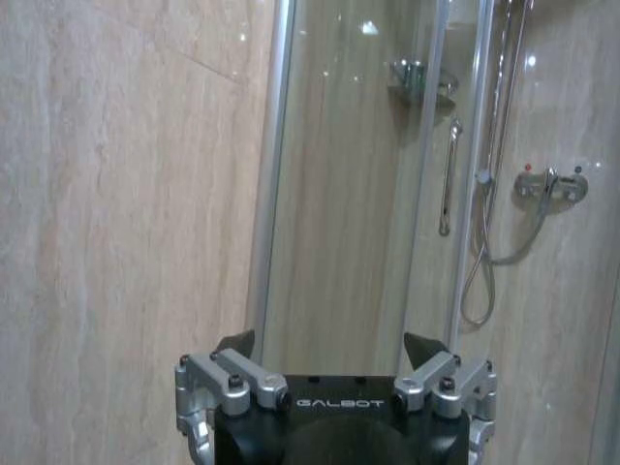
Checking: how far is pixel [289, 33] from my camera right now? Report lengths in centimeters. Answer: 75.8 cm
What distance separates pixel [476, 185] from pixel [354, 200]? Report lengths in centimeters. Answer: 71.2 cm
How far is pixel [354, 200] from me, looking through this camera? Report lengths in centimeters. Answer: 65.8 cm
